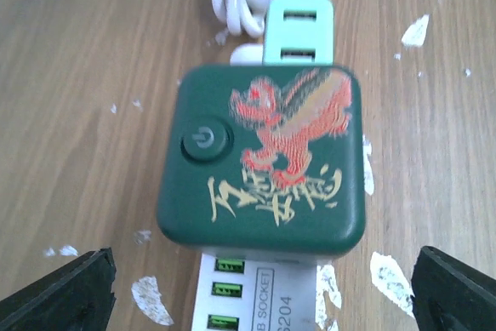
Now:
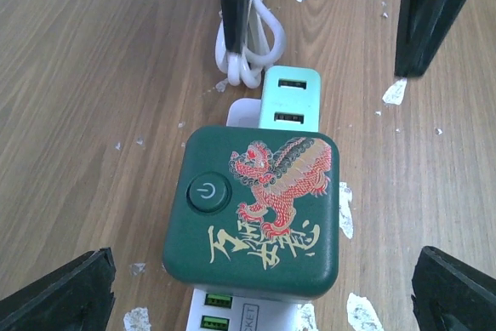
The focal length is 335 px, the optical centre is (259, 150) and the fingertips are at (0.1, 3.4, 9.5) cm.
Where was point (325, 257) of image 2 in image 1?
[349, 207]
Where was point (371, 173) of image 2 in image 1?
[391, 122]
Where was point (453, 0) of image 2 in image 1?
out of view
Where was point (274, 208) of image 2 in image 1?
[285, 154]
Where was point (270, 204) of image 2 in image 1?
[281, 149]
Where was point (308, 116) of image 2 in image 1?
[320, 50]
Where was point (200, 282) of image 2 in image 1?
[202, 243]
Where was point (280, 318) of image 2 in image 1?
[298, 282]
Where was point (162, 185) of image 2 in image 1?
[163, 148]
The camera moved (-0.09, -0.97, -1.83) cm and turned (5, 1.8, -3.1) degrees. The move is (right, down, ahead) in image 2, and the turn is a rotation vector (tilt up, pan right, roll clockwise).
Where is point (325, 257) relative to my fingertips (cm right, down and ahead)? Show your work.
In image 1: (349, 207)
Lens distortion: small
Corrected for the turn = (349, 207) rotated by (-5, -1.8, 3.1) degrees = (335, 242)
Parallax in y = 242 − 257 = -15 px
Pixels from centre = 242 − 150 = 92 px
Depth = (focal length × move down − pixels from centre × move ahead) / parallax = (335 × (-0.97) − 92 × (-1.83)) / (-15) = (-324.95 − (-168.36)) / (-15) = -156.59 / (-15) = 10.4 cm
Right of the camera = (x − centre x) × depth / focal length = (325 − 259) × 10.4 / 335 = 2.0 cm
Down from the camera = (y − centre y) × depth / focal length = (257 − 150) × 10.4 / 335 = 3.3 cm
From the fingertips = (right, down, depth) − fingertips = (2.0, 3.3, 10.4) − (0.1, 3.4, 9.5) = (1.9, -0.1, 0.9) cm
Between the fingers? maybe
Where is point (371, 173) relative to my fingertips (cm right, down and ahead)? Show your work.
In image 1: (391, 122)
Lens distortion: small
Corrected for the turn = (391, 122) rotated by (-5, -1.8, 3.1) degrees = (379, 158)
Parallax in y = 158 − 173 = -15 px
Pixels from centre = 158 − 150 = 8 px
Depth = (focal length × move down − pixels from centre × move ahead) / parallax = (335 × (-0.97) − 8 × (-1.83)) / (-15) = (-324.95 − (-14.64)) / (-15) = -310.31 / (-15) = 20.7 cm
Right of the camera = (x − centre x) × depth / focal length = (371 − 259) × 20.7 / 335 = 6.9 cm
Down from the camera = (y − centre y) × depth / focal length = (173 − 150) × 20.7 / 335 = 1.4 cm
From the fingertips = (right, down, depth) − fingertips = (6.9, 1.4, 20.7) − (0.1, 3.4, 9.5) = (6.8, -2.0, 11.2) cm
Between the fingers? no
